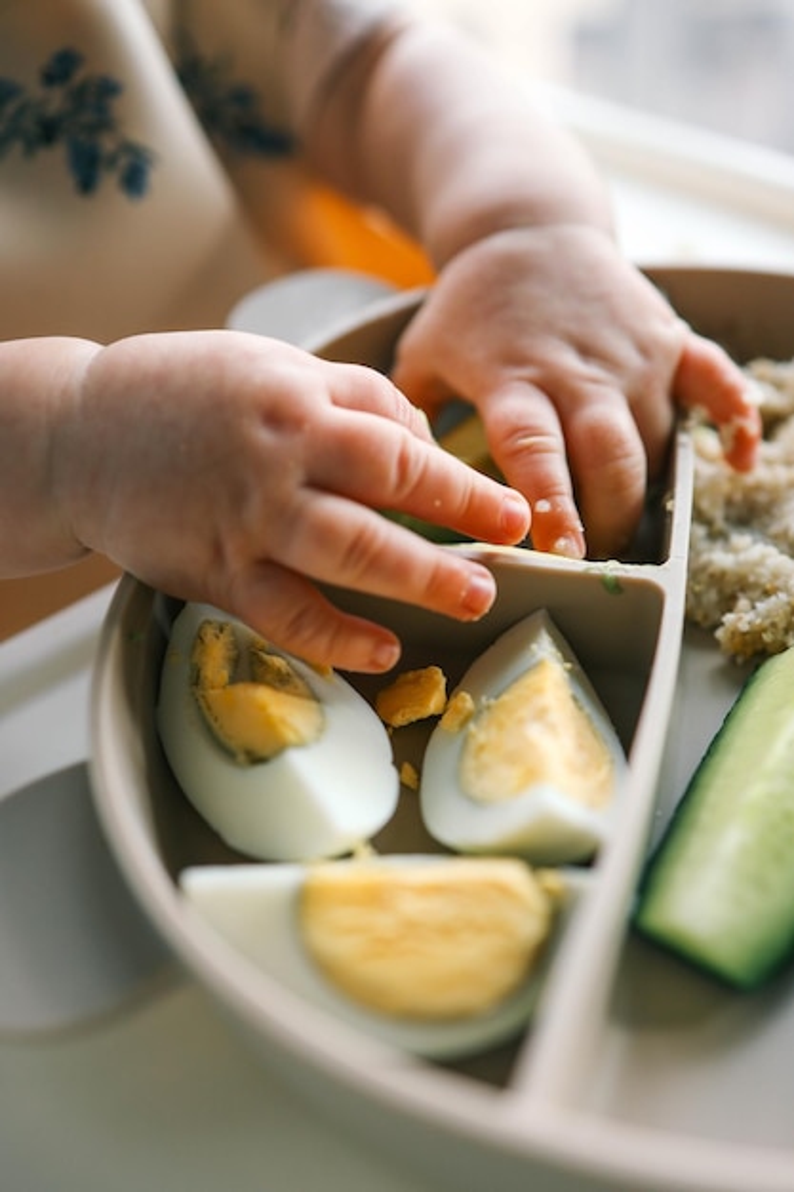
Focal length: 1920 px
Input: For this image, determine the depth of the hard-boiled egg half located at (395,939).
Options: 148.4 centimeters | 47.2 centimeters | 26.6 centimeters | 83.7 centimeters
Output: 26.6 centimeters
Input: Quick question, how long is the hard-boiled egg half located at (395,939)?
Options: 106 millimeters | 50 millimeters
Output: 50 millimeters
